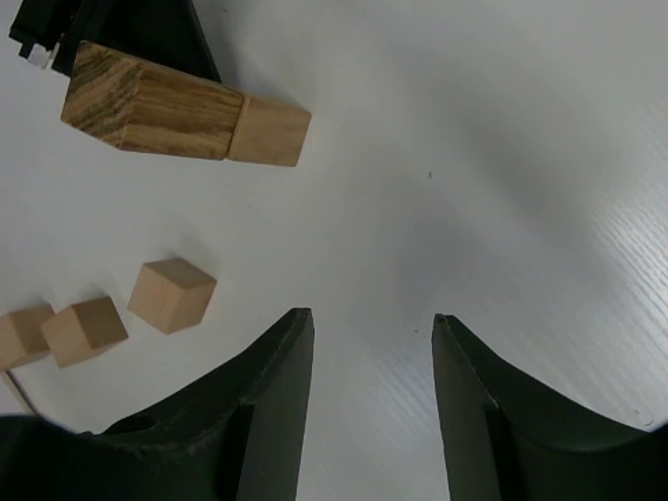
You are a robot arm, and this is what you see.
To come at the tan block @ (14, 338) from its side facing the gripper, should you approach it from its right or left, in the camera's view?
(a) right (b) left
(a) right
Project the centers of the small light tan wooden cube @ (170, 297) and the tan block @ (14, 338) onto the image's horizontal axis. Which end of the resulting interval, left or right, comes from the tan block @ (14, 338)?
(a) right (b) left
(b) left
To move the small light tan wooden cube @ (170, 297) toward the middle of the image, do I slide it left or right?
(a) right (b) left
(a) right
